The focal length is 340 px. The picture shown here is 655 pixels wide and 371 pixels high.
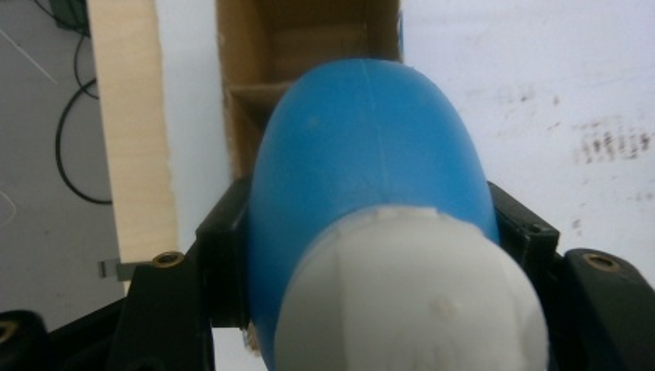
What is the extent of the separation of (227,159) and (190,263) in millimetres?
287

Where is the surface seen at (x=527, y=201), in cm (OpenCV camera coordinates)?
(20.2, 1.6, 33.7)

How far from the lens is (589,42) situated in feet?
1.071

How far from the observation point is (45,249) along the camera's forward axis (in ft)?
3.528

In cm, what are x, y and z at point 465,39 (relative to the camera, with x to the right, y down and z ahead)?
(13.8, -14.6, 33.3)

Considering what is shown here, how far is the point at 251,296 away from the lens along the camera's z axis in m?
0.090

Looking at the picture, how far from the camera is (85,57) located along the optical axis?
102.9 centimetres

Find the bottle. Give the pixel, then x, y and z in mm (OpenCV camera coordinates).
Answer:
(371,169), at (10, -4, 81)

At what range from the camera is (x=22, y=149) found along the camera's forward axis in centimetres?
105.2

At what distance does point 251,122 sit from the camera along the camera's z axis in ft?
0.713

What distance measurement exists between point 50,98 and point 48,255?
0.503 meters

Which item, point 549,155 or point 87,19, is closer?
point 549,155

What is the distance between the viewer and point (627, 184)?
0.331 metres

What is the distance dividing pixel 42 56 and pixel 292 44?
3.707ft

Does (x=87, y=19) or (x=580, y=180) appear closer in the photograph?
(x=580, y=180)

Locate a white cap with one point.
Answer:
[410, 302]

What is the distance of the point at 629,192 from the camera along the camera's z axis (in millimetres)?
331

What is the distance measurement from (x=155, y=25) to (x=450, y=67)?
31.6 cm

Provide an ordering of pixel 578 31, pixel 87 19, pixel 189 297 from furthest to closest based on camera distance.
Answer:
pixel 87 19, pixel 578 31, pixel 189 297
